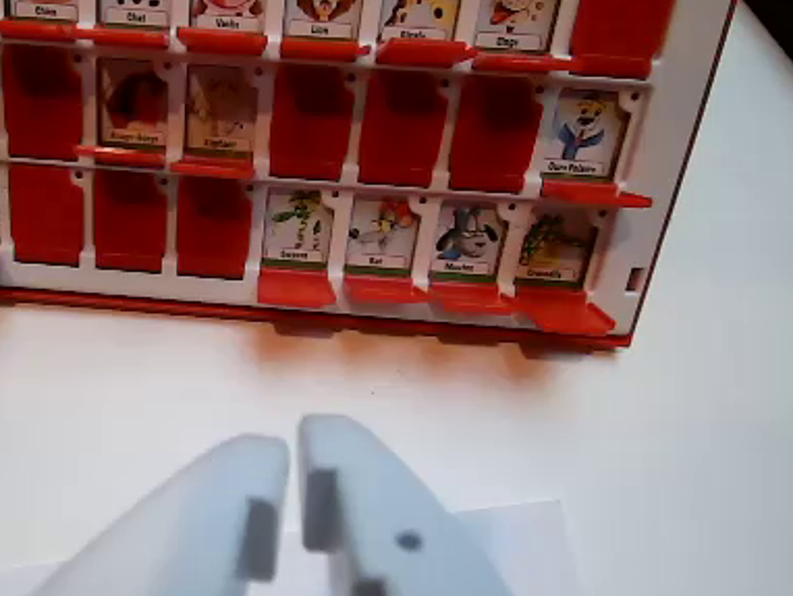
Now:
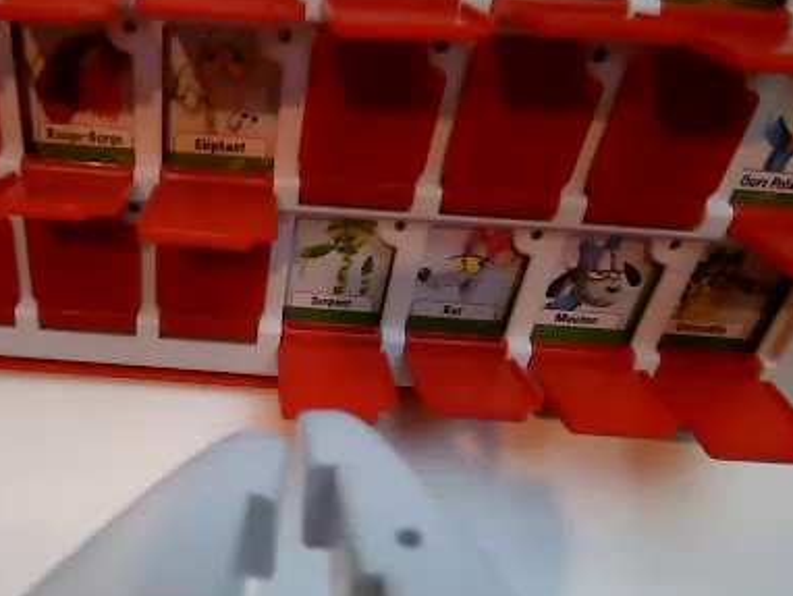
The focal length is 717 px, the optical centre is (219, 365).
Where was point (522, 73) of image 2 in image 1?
[400, 94]
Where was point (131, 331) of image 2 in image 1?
[158, 270]
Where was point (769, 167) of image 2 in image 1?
[564, 156]
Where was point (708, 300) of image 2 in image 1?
[545, 251]
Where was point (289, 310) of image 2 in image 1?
[266, 260]
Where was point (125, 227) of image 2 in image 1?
[158, 195]
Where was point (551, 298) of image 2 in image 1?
[440, 250]
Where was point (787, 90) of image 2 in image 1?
[564, 105]
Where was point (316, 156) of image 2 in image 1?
[279, 145]
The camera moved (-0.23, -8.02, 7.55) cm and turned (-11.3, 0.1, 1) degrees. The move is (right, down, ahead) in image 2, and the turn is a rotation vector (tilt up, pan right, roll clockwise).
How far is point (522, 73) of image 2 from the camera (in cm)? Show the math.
In image 1: (400, 94)
Lens distortion: small
Without the rotation = (400, 94) rotated by (11.3, -0.1, -1) degrees = (411, -87)
Disparity in y = -87 - 73 = -160 px
Pixels from centre = -87 - 365 = -452 px
Depth = (focal length × move down - pixels from centre × move ahead) / disparity = (717 × (-8.02) - (-452) × 7.55) / (-160) = (-5750.34 - (-3412.6)) / (-160) = -2337.74 / (-160) = 14.6 cm
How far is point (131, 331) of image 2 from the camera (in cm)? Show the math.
In image 1: (158, 270)
Lens distortion: small
Without the rotation = (158, 270) rotated by (11.3, -0.1, -1) degrees = (151, 121)
Disparity in y = 121 - 331 = -210 px
Pixels from centre = 121 - 365 = -244 px
Depth = (focal length × move down - pixels from centre × move ahead) / disparity = (717 × (-8.02) - (-244) × 7.55) / (-210) = (-5750.34 - (-1842.2)) / (-210) = -3908.14 / (-210) = 18.6 cm
